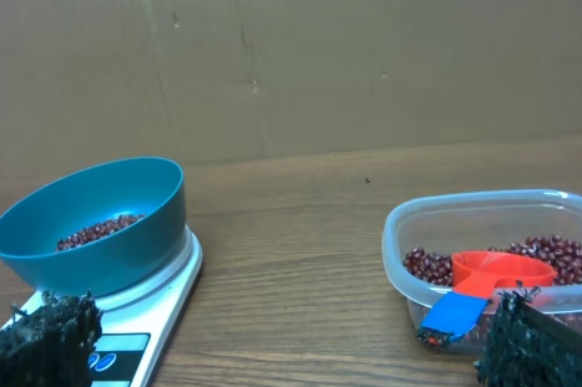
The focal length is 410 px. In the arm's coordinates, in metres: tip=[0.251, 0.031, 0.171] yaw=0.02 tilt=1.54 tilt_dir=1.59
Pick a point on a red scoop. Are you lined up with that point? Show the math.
Red scoop: pixel (509, 265)
Going straight down, the gripper lands: below the image
Offset right in the image ~ 0.129 m
Offset up in the image ~ 0.151 m
Image right, in the arm's axes = (cos(yaw), sin(yaw)) = (cos(0.02), sin(0.02)) = (1.000, 0.020)
Image up, in the arm's axes = (-sin(yaw), cos(yaw)) = (-0.020, 1.000)
Move = offset right * image right + offset up * image up = 0.129 * (1.000, 0.020) + 0.151 * (-0.020, 1.000) = (0.126, 0.154) m
Target = tip + move = (0.251, 0.031) + (0.126, 0.154) = (0.377, 0.185) m
Distance to move = sqrt(0.126**2 + 0.154**2) = 0.199 m
Lined up (within 0.02 m)? 0.199 >= 0.02, so no
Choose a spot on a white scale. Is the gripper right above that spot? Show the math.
White scale: pixel (141, 309)
Going straight down, the gripper lands: below the image
Offset right in the image ~ -0.158 m
Offset up in the image ~ 0.183 m
Image right, in the arm's axes = (cos(yaw), sin(yaw)) = (cos(0.02), sin(0.02)) = (1.000, 0.020)
Image up, in the arm's axes = (-sin(yaw), cos(yaw)) = (-0.020, 1.000)
Move = offset right * image right + offset up * image up = -0.158 * (1.000, 0.020) + 0.183 * (-0.020, 1.000) = (-0.162, 0.180) m
Target = tip + move = (0.251, 0.031) + (-0.162, 0.180) = (0.089, 0.211) m
Distance to move = sqrt((-0.162)**2 + 0.180**2) = 0.242 m
Lined up (within 0.02 m)? 0.242 >= 0.02, so no
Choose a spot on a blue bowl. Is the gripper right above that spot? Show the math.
Blue bowl: pixel (135, 184)
Going straight down, the gripper lands: below the image
Offset right in the image ~ -0.197 m
Offset up in the image ~ 0.316 m
Image right, in the arm's axes = (cos(yaw), sin(yaw)) = (cos(0.02), sin(0.02)) = (1.000, 0.020)
Image up, in the arm's axes = (-sin(yaw), cos(yaw)) = (-0.020, 1.000)
Move = offset right * image right + offset up * image up = -0.197 * (1.000, 0.020) + 0.316 * (-0.020, 1.000) = (-0.203, 0.312) m
Target = tip + move = (0.251, 0.031) + (-0.203, 0.312) = (0.048, 0.343) m
Distance to move = sqrt((-0.203)**2 + 0.312**2) = 0.372 m
Lined up (within 0.02 m)? 0.372 >= 0.02, so no
